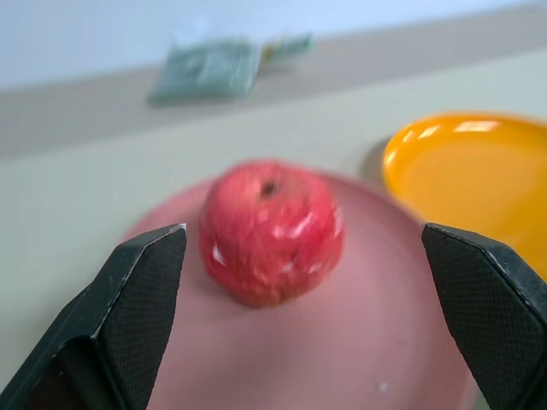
Edge to edge, the apple spans seventy-seven millimetres.
Looking through the camera, the apple is about one hundred sixty-five millimetres away.
